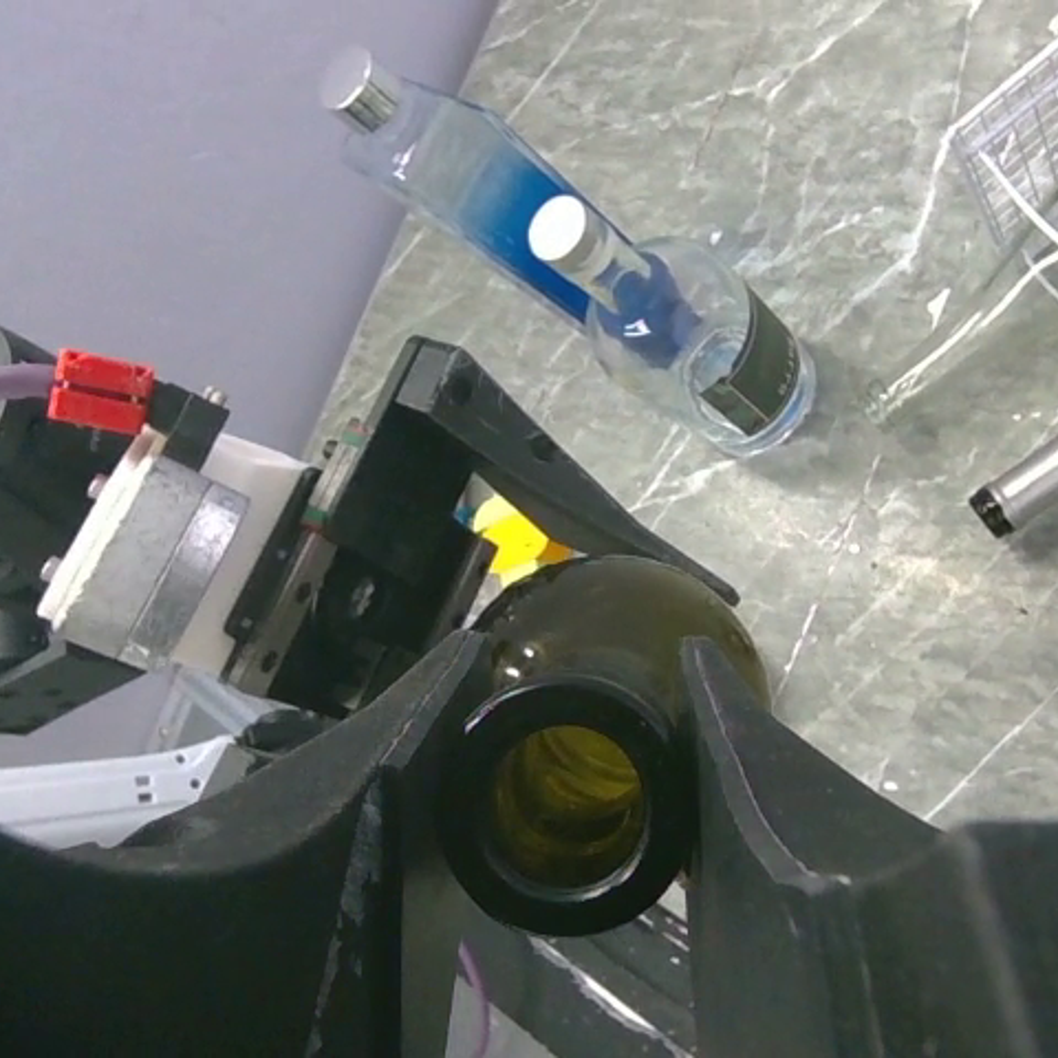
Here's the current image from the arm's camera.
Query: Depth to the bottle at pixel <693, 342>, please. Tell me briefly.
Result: I'd say 52.5 cm.
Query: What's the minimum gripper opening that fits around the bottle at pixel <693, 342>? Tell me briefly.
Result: I'd say 8.7 cm.
